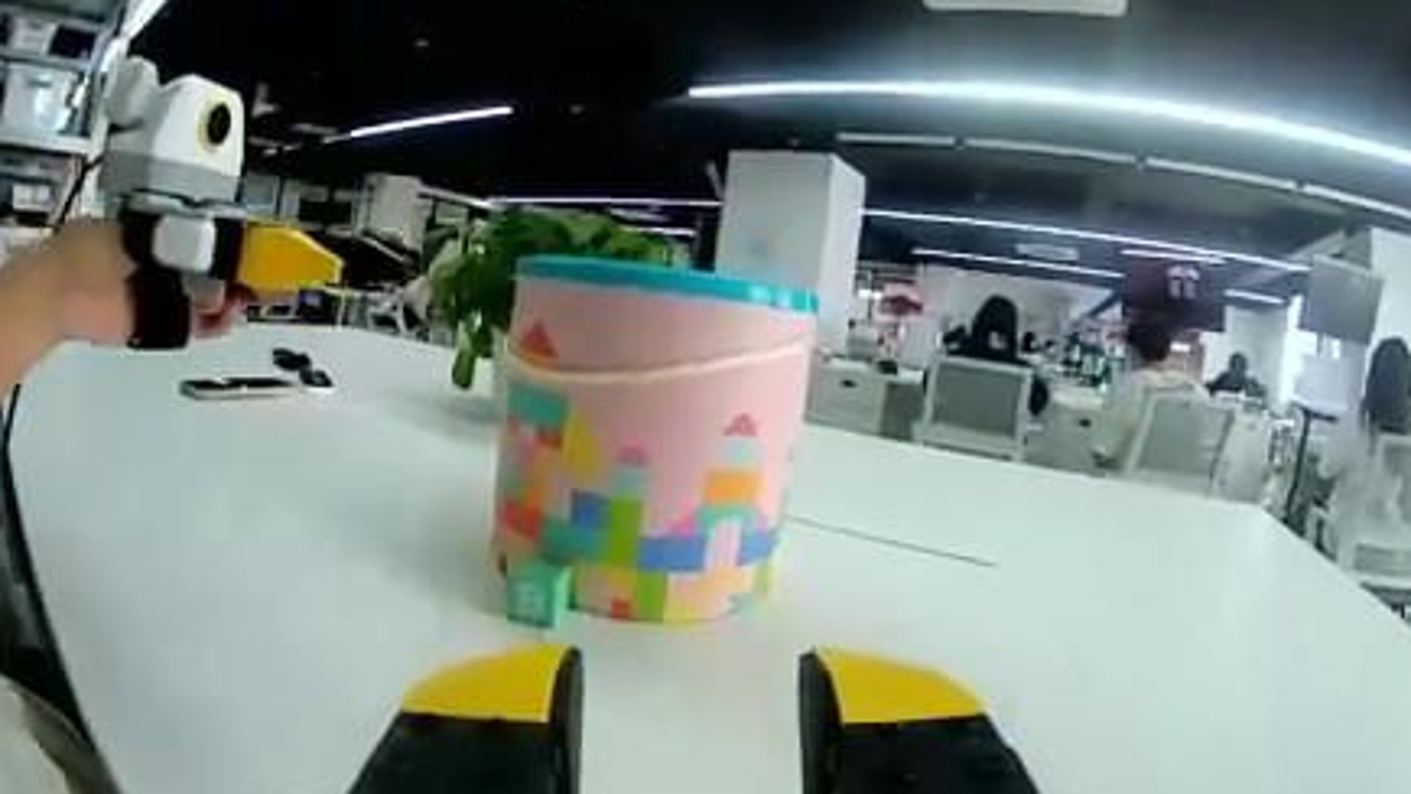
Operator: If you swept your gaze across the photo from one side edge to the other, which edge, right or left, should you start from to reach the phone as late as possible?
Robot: right
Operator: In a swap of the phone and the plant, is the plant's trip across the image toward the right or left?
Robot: left
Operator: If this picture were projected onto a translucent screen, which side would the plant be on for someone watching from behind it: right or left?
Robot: right
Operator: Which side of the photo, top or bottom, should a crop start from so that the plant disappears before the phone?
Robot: top
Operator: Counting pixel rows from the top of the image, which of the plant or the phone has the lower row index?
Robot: the plant
